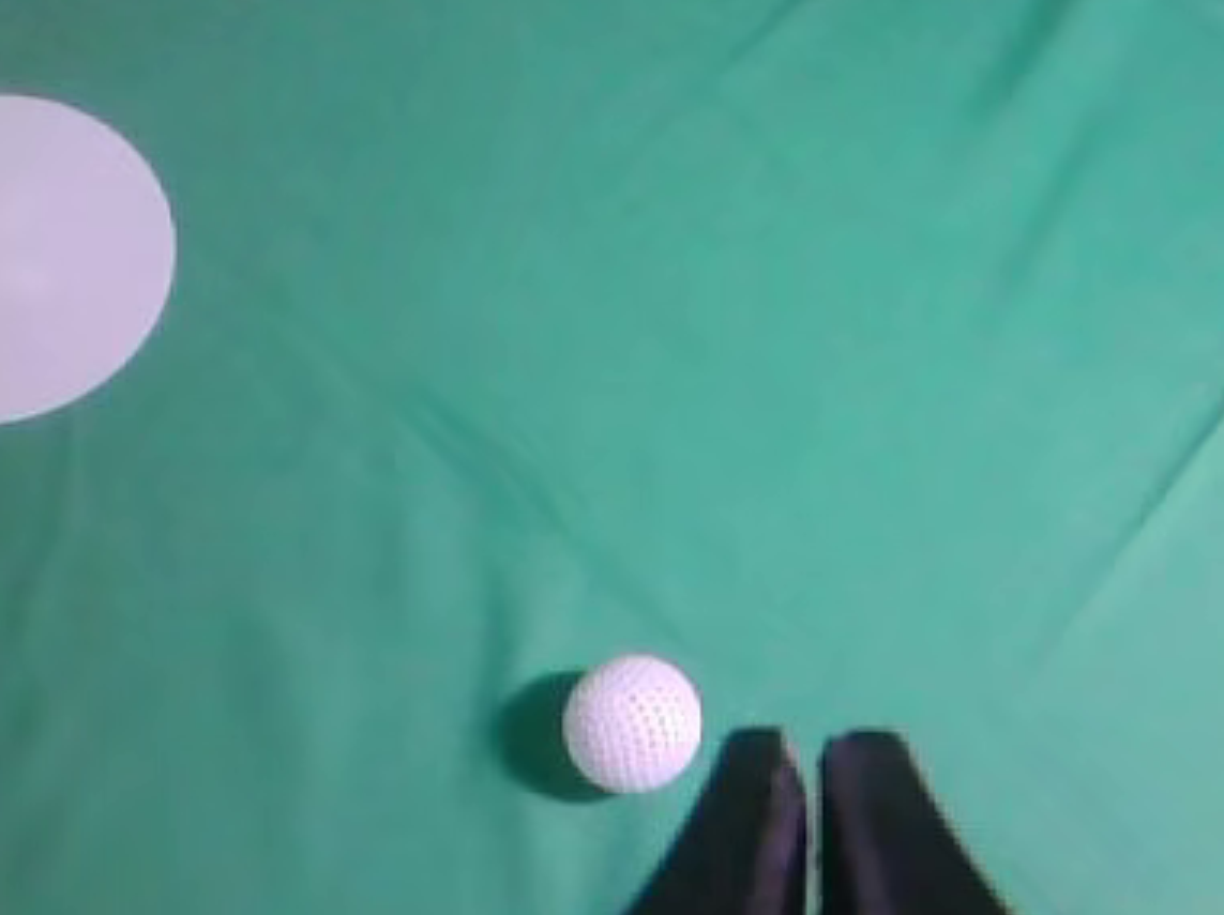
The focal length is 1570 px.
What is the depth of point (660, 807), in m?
0.48
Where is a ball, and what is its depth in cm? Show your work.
Position in the image: (631, 714)
Endpoints: (563, 723), (701, 723)
Size in pixels = 701 - 563 = 138 px
True size: about 4.0 cm
Distance = focal length * true size / size in pixels = 1570 * 4.0 / 138 = 45.5 cm
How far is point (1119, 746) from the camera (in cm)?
49.2
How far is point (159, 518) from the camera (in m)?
0.52
